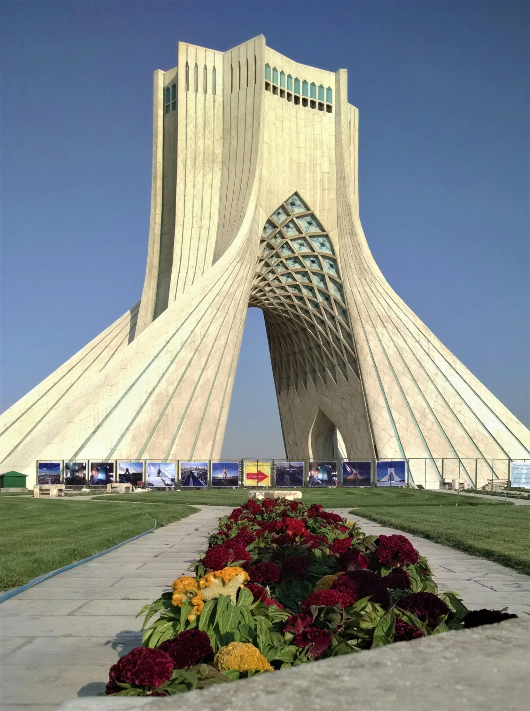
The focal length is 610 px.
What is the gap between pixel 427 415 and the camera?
2656cm

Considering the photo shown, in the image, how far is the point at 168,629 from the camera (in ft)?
8.71

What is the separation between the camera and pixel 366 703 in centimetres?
111

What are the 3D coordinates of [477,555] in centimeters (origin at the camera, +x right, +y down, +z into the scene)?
(240, 226, 694)

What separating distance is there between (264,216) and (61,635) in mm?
28332

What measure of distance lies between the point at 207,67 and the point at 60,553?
30.4 m

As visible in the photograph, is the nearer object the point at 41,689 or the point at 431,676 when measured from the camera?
the point at 431,676

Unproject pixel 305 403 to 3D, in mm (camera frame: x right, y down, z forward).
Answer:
(2493, 2976, 37812)

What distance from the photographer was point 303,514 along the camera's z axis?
7438mm

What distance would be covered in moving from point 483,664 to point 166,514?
1132 centimetres

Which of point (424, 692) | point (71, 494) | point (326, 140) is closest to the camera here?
point (424, 692)

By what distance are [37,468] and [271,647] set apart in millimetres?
19241

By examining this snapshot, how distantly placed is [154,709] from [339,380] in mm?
32285

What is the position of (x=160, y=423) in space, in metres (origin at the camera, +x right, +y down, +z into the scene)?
(-3.78, 2.46, 22.27)

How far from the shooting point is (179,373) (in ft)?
76.2

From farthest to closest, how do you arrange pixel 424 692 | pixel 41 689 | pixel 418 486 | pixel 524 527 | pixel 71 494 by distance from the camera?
pixel 418 486 > pixel 71 494 > pixel 524 527 > pixel 41 689 > pixel 424 692

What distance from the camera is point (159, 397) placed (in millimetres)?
22234

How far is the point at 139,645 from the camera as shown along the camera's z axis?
329 centimetres

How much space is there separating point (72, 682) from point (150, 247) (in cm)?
3014

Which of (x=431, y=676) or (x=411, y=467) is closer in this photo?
(x=431, y=676)

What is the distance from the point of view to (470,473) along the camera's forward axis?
83.0ft

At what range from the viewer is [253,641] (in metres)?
2.55

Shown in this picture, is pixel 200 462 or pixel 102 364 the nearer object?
pixel 200 462
